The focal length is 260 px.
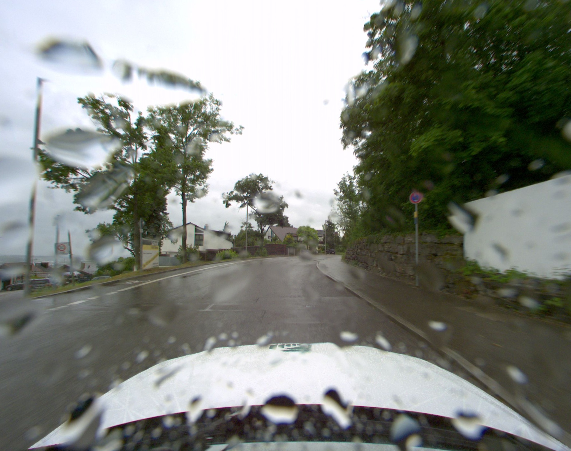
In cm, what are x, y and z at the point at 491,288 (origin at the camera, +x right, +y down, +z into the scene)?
(492, 150, 622)

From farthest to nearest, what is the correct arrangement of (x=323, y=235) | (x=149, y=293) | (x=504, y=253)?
(x=323, y=235), (x=149, y=293), (x=504, y=253)

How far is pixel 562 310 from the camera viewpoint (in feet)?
15.3

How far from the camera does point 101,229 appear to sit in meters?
28.4

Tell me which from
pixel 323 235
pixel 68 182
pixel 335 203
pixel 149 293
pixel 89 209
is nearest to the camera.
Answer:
pixel 149 293

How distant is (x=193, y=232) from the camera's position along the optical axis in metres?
47.4

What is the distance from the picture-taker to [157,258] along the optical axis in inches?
697

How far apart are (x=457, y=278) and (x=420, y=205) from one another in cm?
314

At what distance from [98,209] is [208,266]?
7.81m

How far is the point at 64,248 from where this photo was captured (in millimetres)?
15107

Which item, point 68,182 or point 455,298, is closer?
point 455,298

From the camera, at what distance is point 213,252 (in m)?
43.0

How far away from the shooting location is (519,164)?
10914 mm

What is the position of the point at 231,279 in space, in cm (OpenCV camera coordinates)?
(-251, 247, 1208)

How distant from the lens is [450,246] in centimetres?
896

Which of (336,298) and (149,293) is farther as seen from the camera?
(149,293)

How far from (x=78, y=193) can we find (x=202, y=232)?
111 feet

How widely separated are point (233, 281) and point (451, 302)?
8072 millimetres

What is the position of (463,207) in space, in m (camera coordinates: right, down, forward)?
(6.10, -0.58, 9.08)

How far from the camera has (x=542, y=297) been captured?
493cm

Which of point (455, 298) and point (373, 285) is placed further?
point (373, 285)

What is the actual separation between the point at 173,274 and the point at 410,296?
12.4 meters

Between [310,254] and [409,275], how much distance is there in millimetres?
45050
